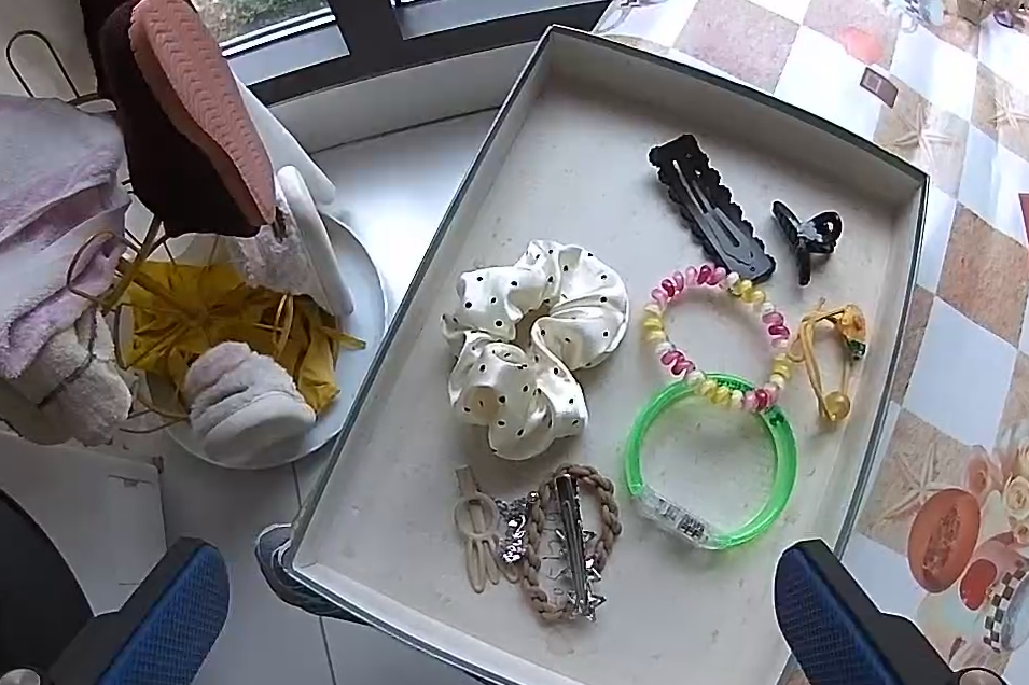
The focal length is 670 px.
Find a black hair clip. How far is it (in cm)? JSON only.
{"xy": [694, 183], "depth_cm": 31.1}
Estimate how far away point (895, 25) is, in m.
0.346
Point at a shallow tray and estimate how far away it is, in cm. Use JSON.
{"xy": [682, 660], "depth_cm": 26.6}
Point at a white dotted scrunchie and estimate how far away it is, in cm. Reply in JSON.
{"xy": [508, 388], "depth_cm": 24.1}
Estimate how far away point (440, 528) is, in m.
0.290
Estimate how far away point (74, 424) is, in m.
0.436
